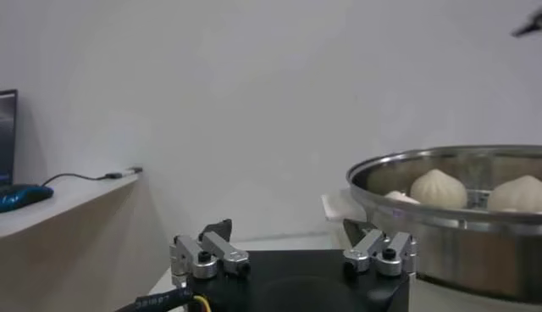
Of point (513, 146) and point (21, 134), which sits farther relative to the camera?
point (21, 134)

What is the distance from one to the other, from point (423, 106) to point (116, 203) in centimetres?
79.1

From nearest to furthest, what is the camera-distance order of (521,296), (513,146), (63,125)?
1. (521,296)
2. (513,146)
3. (63,125)

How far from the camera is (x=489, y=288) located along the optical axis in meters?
0.217

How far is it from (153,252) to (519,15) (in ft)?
3.313

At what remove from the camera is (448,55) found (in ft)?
1.956

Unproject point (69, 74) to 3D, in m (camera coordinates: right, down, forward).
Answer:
(-0.502, -0.208, 0.678)

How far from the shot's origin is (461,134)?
2.057 ft

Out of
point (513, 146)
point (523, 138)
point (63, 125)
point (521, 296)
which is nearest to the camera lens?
point (521, 296)

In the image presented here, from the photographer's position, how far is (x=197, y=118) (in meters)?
0.670

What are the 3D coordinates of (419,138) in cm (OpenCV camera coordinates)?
(33.5, -4.6, 63.5)

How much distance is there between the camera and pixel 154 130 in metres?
0.684

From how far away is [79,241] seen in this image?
756mm

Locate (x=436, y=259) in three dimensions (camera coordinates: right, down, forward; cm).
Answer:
(14.0, 8.7, 23.6)

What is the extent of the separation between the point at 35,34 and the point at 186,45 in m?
0.378

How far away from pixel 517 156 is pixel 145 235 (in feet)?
2.620

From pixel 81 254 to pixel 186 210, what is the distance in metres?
0.339

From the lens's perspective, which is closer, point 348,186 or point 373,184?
point 373,184

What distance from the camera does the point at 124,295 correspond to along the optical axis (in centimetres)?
77.6

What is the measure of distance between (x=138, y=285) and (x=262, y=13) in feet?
2.540

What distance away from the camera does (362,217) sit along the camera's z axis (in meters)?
0.299

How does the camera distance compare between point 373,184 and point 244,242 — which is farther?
point 244,242

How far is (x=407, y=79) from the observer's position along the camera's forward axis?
612mm
